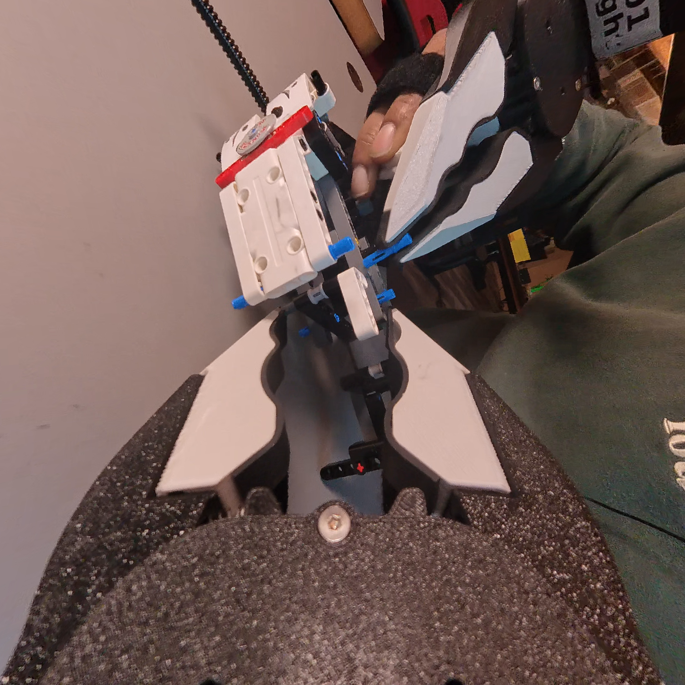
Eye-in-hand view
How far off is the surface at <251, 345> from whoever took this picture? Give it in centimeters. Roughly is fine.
11 cm
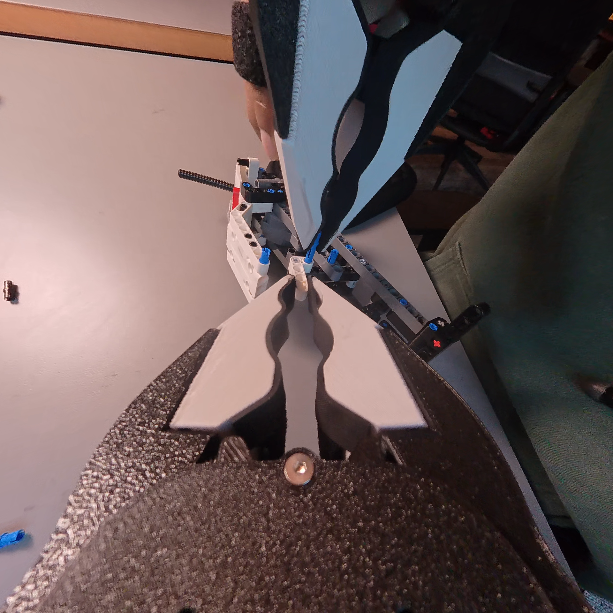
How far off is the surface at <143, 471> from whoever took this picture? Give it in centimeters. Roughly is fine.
6 cm
